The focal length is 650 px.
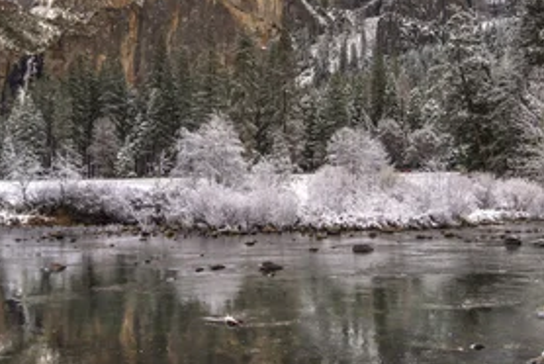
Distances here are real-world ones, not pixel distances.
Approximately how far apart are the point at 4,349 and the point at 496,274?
12.6 metres

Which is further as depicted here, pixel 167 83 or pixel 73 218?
pixel 167 83

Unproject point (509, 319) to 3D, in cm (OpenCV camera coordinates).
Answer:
(451, 262, 1254)

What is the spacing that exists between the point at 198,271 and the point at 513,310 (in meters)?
9.70

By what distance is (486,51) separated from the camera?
4377 centimetres

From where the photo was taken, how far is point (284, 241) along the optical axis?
28.8 m

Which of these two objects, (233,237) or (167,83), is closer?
(233,237)

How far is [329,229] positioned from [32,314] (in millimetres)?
20181

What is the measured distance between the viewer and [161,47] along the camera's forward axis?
244 ft

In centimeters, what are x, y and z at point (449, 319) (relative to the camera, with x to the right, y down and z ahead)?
(340, 266, 1269)

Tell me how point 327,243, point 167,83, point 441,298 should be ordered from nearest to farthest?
point 441,298, point 327,243, point 167,83

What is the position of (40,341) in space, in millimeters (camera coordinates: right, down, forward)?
(-4204, 2887, 11720)

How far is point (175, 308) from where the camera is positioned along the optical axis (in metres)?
14.4

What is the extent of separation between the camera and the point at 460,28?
4233cm

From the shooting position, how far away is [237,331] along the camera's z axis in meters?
12.0

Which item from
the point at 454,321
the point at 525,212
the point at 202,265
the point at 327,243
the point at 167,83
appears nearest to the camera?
the point at 454,321

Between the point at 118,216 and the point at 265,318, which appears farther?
the point at 118,216

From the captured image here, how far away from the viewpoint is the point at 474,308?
13.7 meters

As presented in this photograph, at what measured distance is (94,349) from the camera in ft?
36.6

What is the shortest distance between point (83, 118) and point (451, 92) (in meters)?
45.5

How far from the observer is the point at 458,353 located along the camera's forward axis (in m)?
10.3

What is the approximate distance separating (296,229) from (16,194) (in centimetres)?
2241

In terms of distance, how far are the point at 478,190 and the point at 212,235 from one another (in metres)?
15.5
